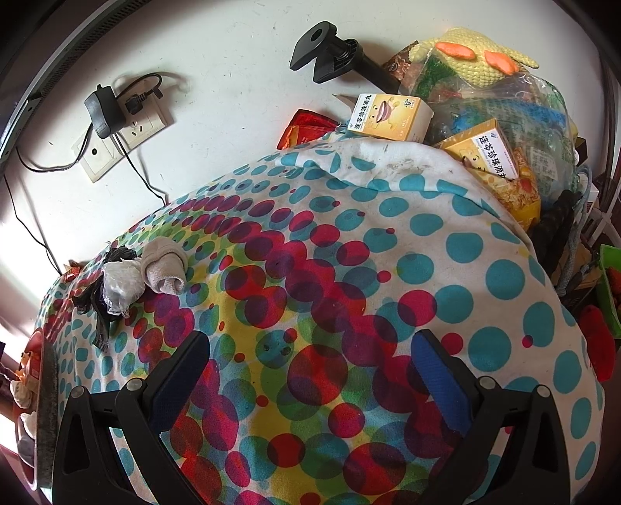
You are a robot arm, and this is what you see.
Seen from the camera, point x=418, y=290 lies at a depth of 5.2 in.
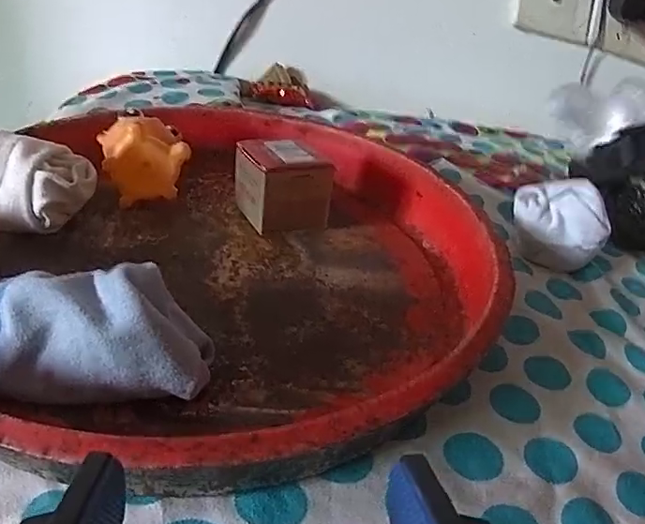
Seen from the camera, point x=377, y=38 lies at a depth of 22.3 in.
